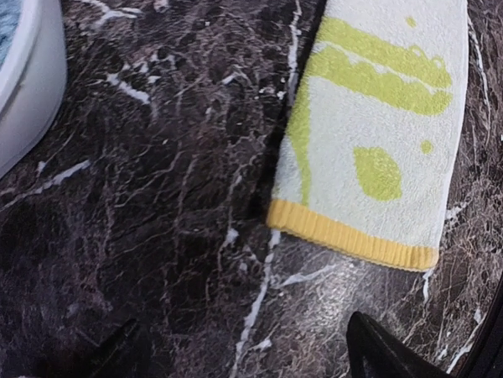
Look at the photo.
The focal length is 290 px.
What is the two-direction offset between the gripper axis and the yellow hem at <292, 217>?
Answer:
22 millimeters to the right and 12 millimeters up
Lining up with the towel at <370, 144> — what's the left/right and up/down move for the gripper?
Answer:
73 millimeters to the right and 42 millimeters up
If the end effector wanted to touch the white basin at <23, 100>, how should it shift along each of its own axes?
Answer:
113 millimeters to the left, 79 millimeters up and 55 millimeters forward
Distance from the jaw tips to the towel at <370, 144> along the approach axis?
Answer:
93 millimeters
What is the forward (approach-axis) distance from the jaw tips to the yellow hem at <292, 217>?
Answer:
61 millimeters
